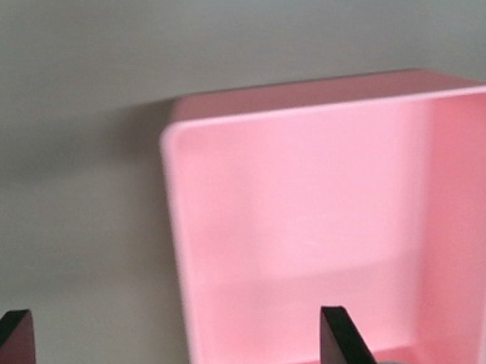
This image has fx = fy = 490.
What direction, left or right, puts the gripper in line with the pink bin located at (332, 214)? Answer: right
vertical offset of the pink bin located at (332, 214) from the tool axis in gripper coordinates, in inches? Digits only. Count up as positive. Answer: -1.7
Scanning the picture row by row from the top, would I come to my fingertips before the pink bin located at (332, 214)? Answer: no
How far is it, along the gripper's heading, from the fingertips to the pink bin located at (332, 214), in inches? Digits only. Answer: 11.2
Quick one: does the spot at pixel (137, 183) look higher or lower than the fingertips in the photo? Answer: higher
